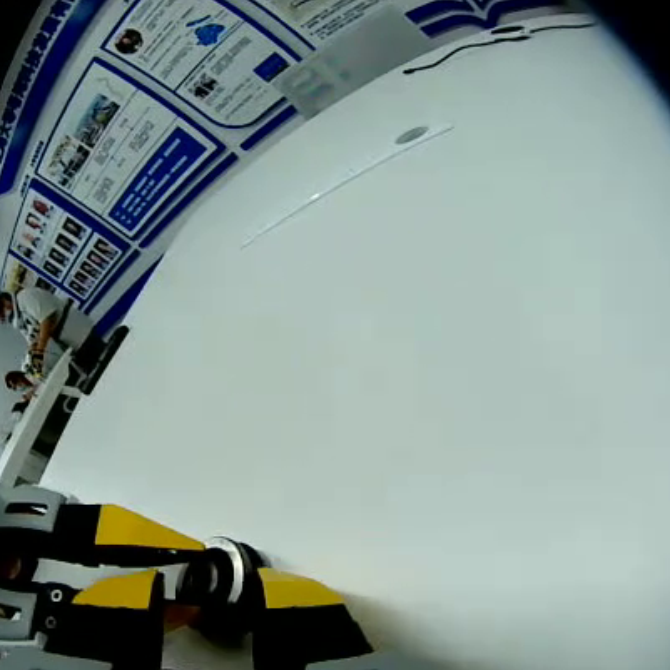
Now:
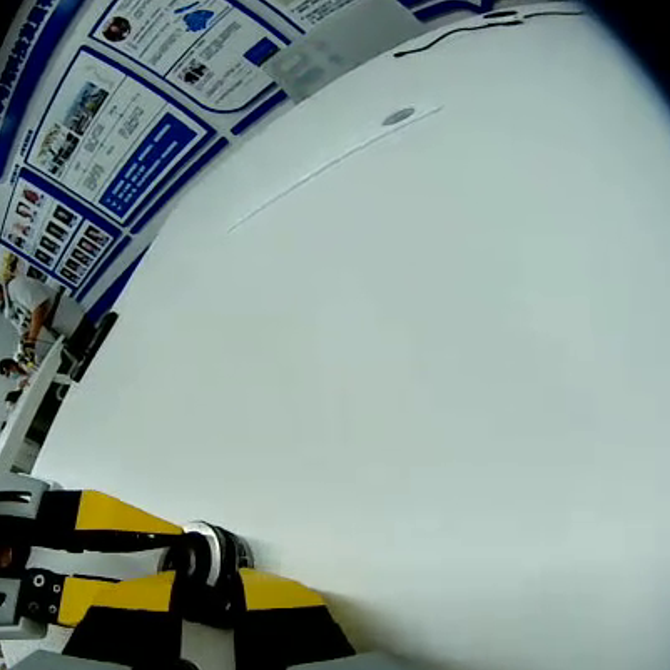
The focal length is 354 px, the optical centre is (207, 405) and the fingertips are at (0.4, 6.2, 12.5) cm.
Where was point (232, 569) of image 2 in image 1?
[253, 577]
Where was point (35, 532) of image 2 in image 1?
[52, 545]
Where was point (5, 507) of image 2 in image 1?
[19, 519]
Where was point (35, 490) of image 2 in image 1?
[52, 502]
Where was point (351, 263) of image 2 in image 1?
[368, 281]
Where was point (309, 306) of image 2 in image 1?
[328, 323]
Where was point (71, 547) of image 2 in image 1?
[87, 561]
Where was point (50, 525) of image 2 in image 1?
[68, 539]
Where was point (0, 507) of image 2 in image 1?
[14, 518]
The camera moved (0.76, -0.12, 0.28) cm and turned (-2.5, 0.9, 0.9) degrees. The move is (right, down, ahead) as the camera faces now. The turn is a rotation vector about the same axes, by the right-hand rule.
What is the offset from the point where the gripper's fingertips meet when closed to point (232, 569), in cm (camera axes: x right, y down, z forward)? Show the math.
In image 1: (253, 577)
Lens distortion: too large to triangulate
Estimated depth ≈ 11.7 cm
Right of the camera ≈ 0.9 cm
Down from the camera ≈ 5.9 cm
From the fingertips = (right, down, depth) - fingertips = (0.9, 5.9, 11.7) - (0.4, 6.2, 12.5) = (0.5, -0.3, -0.8) cm
Between the fingers? yes
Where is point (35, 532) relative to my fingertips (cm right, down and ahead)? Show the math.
In image 1: (52, 545)
Lens distortion: too large to triangulate
Estimated depth ≈ 14.0 cm
Right of the camera ≈ -7.8 cm
Down from the camera ≈ 5.7 cm
From the fingertips = (right, down, depth) - fingertips = (-7.8, 5.7, 14.0) - (0.4, 6.2, 12.5) = (-8.2, -0.5, 1.5) cm
Between the fingers? no
